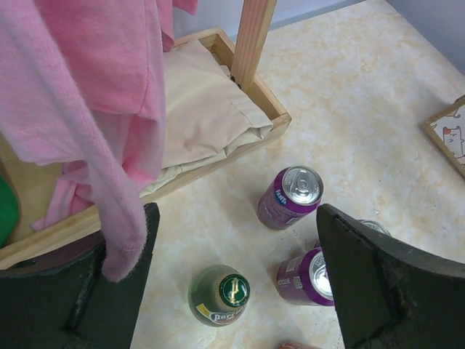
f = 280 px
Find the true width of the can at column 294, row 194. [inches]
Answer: 2.3 inches
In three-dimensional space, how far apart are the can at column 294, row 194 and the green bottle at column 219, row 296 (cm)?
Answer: 16.8 centimeters
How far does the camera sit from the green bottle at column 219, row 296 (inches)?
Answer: 8.7 inches
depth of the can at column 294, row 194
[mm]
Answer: 348 millimeters
